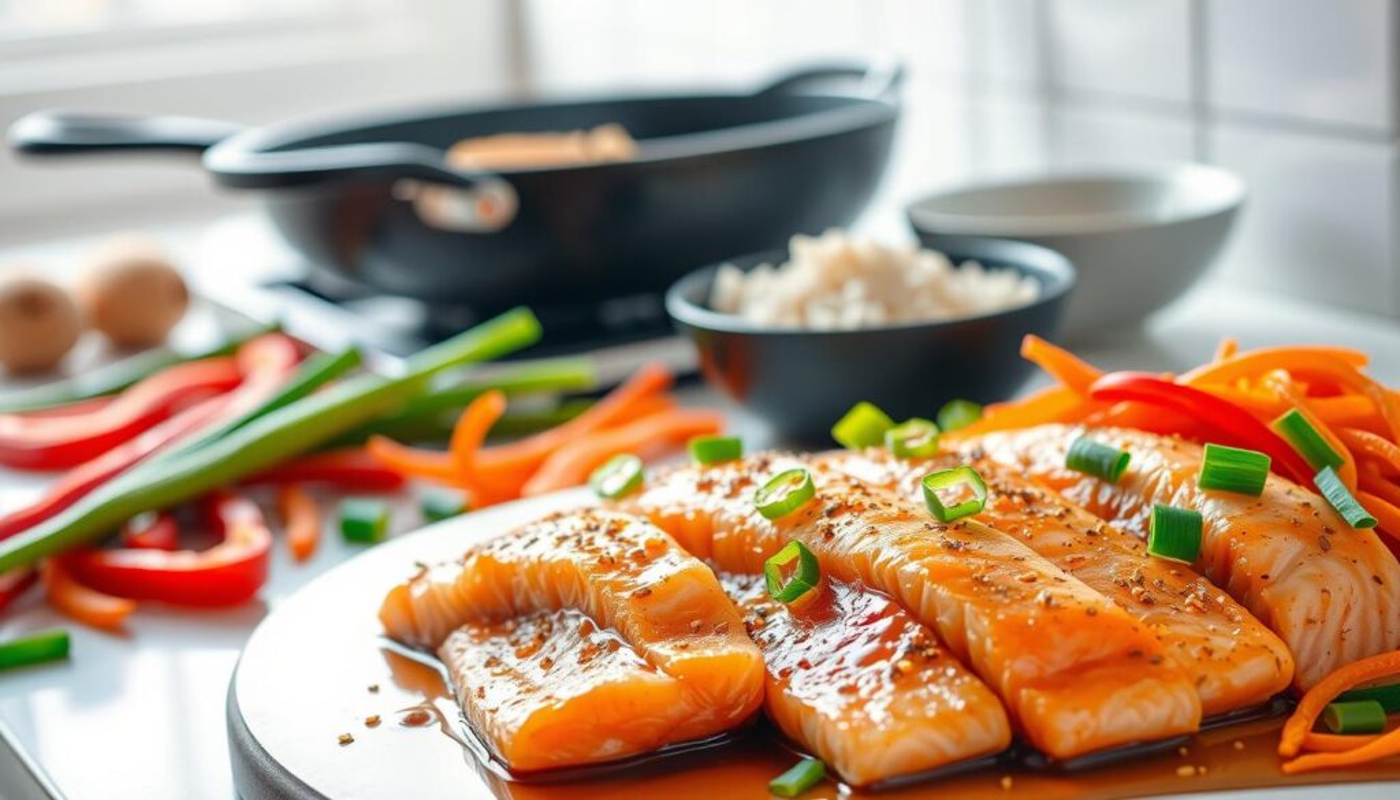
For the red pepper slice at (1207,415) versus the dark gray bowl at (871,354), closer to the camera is the red pepper slice.
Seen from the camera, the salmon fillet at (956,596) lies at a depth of sixty-nine centimetres.
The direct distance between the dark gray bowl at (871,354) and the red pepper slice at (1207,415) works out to seventeen centimetres.
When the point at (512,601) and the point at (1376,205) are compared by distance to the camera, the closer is the point at (512,601).
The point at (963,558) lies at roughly seventy centimetres from the camera.
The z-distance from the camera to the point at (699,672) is sixty-nine centimetres.
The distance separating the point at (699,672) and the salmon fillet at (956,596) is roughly seven centimetres.
